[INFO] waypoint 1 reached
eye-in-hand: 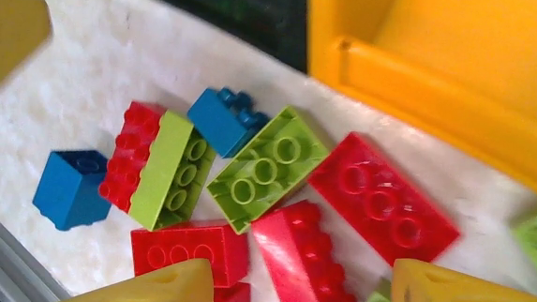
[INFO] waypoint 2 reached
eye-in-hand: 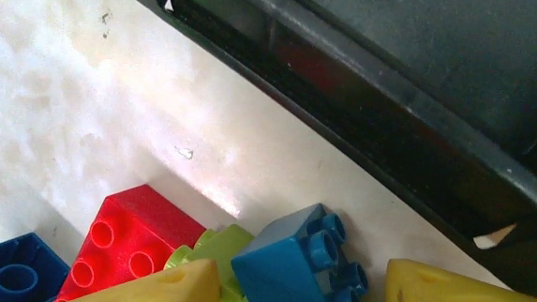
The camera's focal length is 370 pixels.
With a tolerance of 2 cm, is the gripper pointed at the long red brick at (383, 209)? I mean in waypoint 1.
no

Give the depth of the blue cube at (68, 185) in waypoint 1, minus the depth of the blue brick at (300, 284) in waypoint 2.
13.1 cm

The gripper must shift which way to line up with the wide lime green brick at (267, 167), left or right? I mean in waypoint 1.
left

